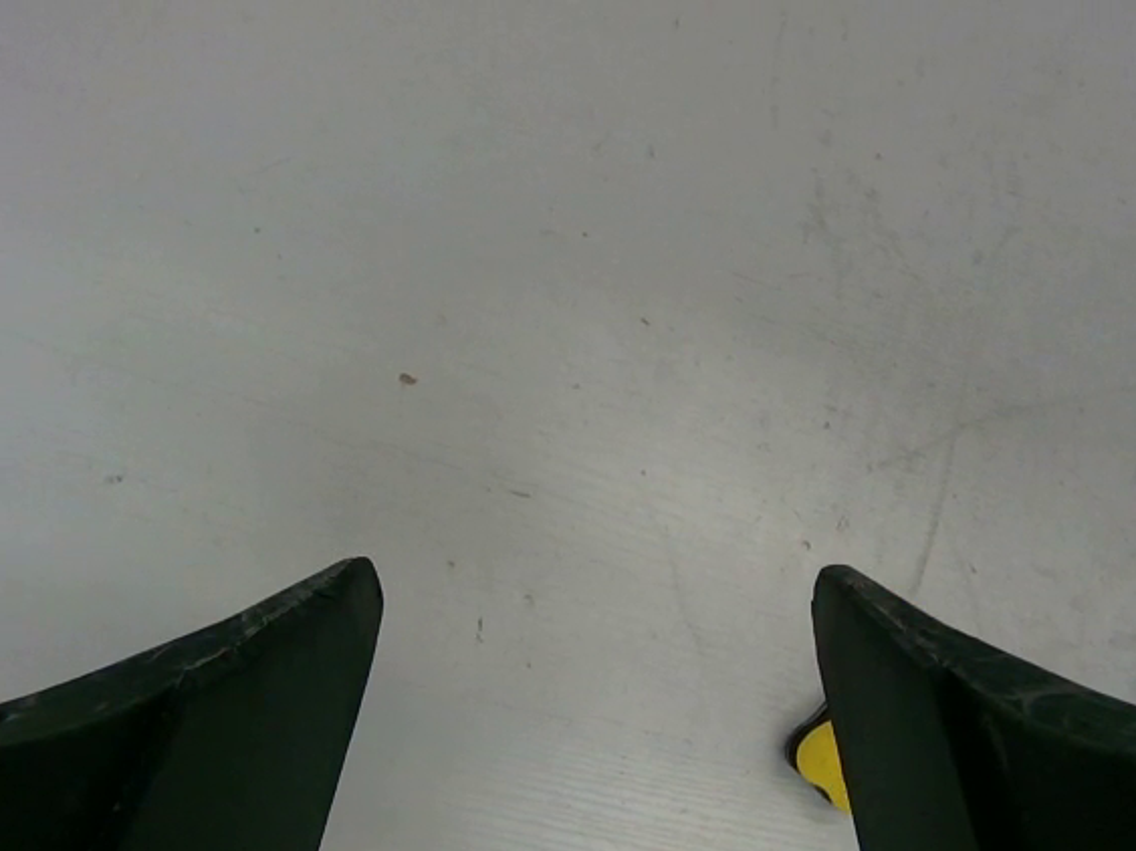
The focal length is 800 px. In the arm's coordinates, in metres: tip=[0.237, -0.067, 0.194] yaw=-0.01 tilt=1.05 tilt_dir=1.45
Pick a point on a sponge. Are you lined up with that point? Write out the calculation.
Sponge: pixel (814, 759)
Going straight down, the gripper lands at: (523, 599)
Error right in the picture ≈ 0.118 m
Error up in the picture ≈ -0.064 m
Picture right, in the arm's axes = (cos(yaw), sin(yaw)) = (cos(-0.01), sin(-0.01)) = (1.000, -0.010)
Picture up, in the arm's axes = (-sin(yaw), cos(yaw)) = (0.010, 1.000)
Move = error right * picture right + error up * picture up = 0.118 * (1.000, -0.010) + (-0.064) * (0.010, 1.000) = (0.117, -0.065) m
Target = tip + move = (0.237, -0.067) + (0.117, -0.065) = (0.354, -0.132) m
Distance to move = sqrt(0.117^2 + (-0.065)^2) = 0.134 m
Lined up (within 0.02 m)? 0.134 >= 0.02, so no
